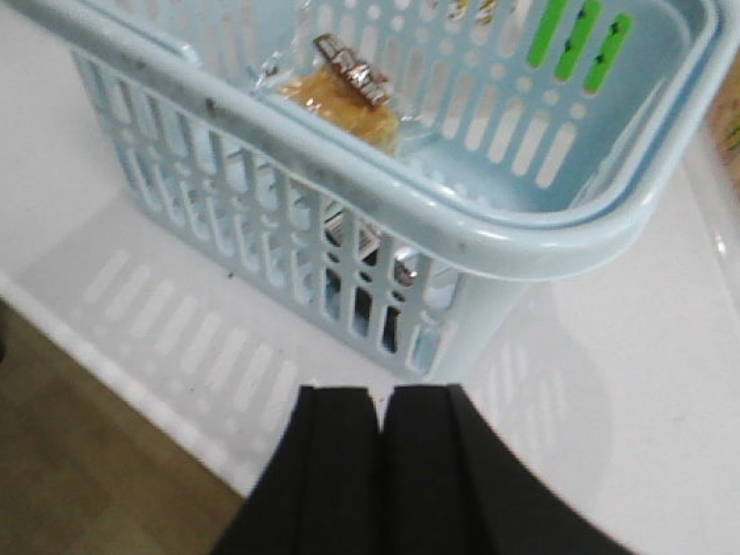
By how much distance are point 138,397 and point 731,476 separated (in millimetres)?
337

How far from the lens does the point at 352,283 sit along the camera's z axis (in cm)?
31.9

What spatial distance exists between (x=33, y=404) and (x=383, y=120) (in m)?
0.997

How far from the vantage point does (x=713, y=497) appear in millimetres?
366

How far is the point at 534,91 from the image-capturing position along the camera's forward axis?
0.400 m

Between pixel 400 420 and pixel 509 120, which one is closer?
pixel 400 420

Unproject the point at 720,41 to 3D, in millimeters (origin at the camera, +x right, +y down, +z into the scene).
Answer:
(157, -106, 290)

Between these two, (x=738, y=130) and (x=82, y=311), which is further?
(x=738, y=130)

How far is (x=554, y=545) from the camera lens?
0.071m

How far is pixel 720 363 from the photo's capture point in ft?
1.364

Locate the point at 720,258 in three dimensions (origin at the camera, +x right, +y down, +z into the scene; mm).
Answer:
(249, -14, 463)

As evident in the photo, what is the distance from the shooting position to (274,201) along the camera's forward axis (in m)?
0.321

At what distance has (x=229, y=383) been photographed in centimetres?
37.4

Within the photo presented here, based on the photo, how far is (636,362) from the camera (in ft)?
1.345

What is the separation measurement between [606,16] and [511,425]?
23.4 centimetres

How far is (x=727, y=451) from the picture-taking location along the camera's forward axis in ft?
1.255

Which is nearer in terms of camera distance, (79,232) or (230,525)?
(230,525)

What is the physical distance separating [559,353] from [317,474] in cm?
34.4

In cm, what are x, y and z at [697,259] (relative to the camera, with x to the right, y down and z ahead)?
(23.1, -1.3, 46.1)

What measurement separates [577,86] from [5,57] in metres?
0.429

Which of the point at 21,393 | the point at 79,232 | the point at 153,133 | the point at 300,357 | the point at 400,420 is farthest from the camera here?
the point at 21,393

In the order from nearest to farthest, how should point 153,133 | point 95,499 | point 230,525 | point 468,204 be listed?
point 230,525 → point 468,204 → point 153,133 → point 95,499

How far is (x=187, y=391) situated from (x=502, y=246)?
0.745ft
